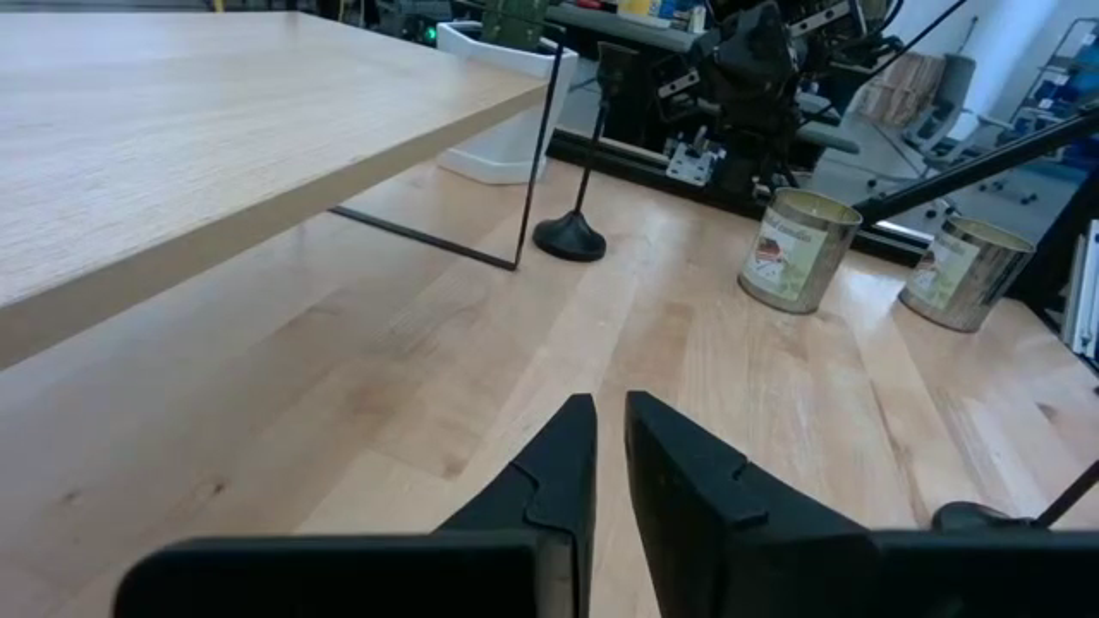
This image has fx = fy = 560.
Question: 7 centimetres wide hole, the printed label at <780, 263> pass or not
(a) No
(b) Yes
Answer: b

